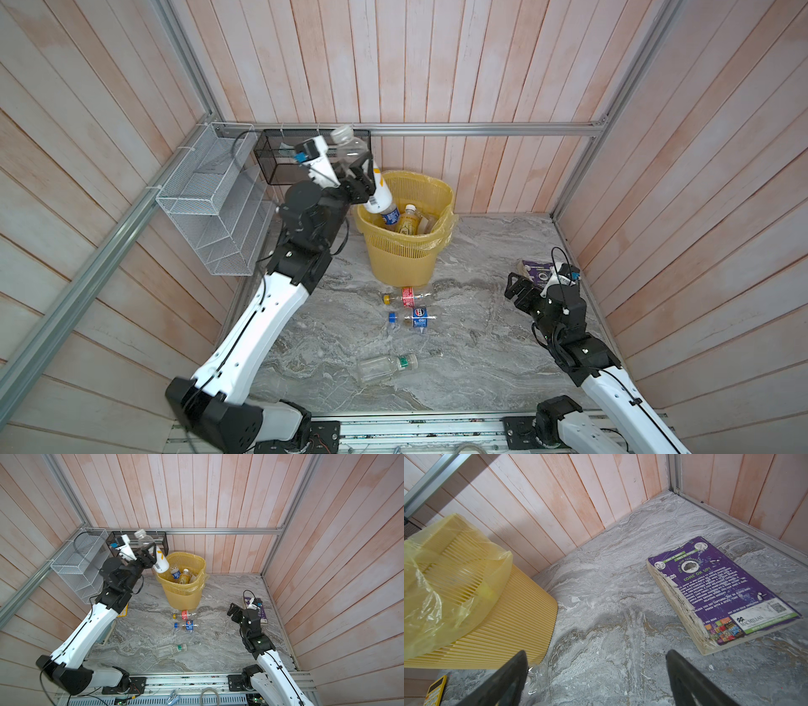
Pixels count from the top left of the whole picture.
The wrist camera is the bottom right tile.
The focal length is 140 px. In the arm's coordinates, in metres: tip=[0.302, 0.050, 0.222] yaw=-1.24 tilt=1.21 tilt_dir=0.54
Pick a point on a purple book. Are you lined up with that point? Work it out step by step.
Purple book: at (720, 593)
Spot straight below the gripper: (655, 682)
Gap right in the image ~ 0.139 m
Gap up in the image ~ 0.106 m
Image right, in the arm's axes = (cos(yaw), sin(yaw)) = (cos(-1.24), sin(-1.24)) = (0.325, -0.946)
Image up, in the arm's axes = (-sin(yaw), cos(yaw)) = (0.946, 0.325)
Move = gap right * image right + gap up * image up = 0.139 * (0.325, -0.946) + 0.106 * (0.946, 0.325) = (0.145, -0.097) m
Goal = tip + move = (0.302, 0.050) + (0.145, -0.097) = (0.447, -0.047) m
Distance to move = sqrt(0.145**2 + (-0.097)**2) = 0.174 m
Lined up (within 0.02 m)? 0.174 >= 0.02, so no
